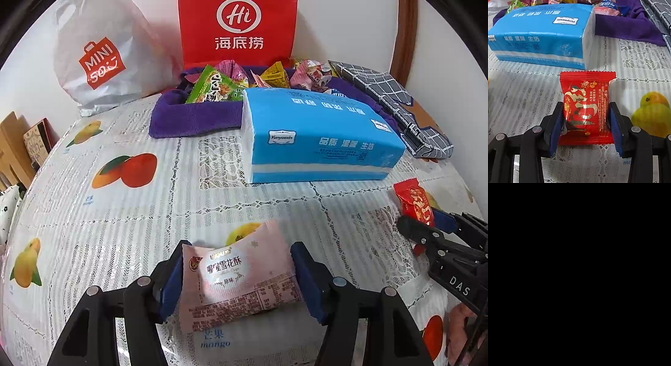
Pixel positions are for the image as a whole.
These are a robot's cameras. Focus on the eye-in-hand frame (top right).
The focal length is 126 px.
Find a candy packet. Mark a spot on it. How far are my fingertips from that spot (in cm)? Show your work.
Where the fingertips would meet: at (587, 108), depth ≈ 12.9 cm
Candy packet: at (586, 108), depth ≈ 10.4 cm
Forward = object depth − fingertip depth = 10.4 − 12.9 = -2.5 cm
Right of the fingertips ≈ -0.1 cm
Down from the fingertips ≈ -0.7 cm
Distance = √(forward² + right² + down²) = √((-2.5)² + (-0.1)² + (-0.7)²) = 2.6 cm
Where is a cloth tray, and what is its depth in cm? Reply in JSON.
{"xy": [625, 26], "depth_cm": 18.7}
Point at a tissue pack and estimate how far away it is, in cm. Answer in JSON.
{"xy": [542, 36], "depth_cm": 12.4}
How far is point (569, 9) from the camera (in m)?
0.148
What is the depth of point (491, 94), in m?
0.136
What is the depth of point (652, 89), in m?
0.138
